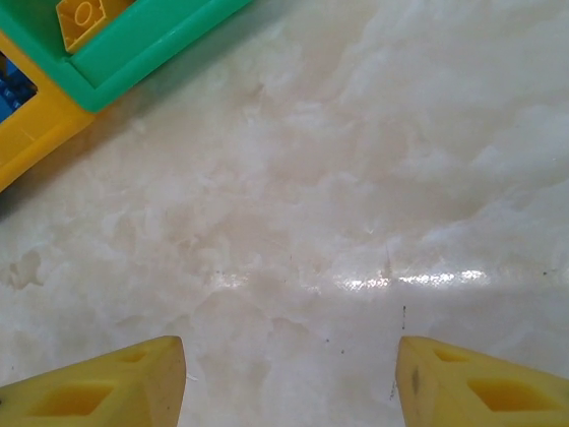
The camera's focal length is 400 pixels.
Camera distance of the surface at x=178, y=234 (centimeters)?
Somewhere near 22.6 centimeters.
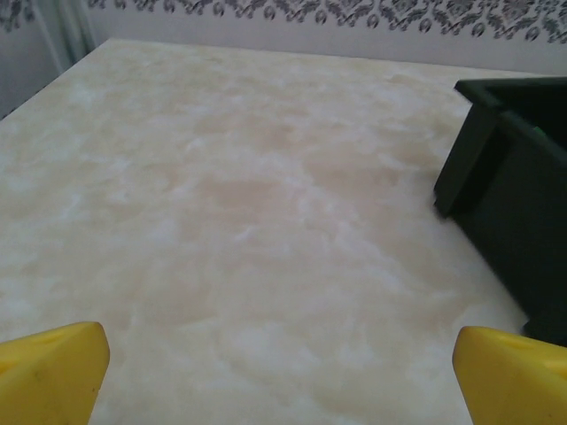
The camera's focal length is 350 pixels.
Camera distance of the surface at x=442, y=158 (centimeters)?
Somewhere near 28.2 centimeters.
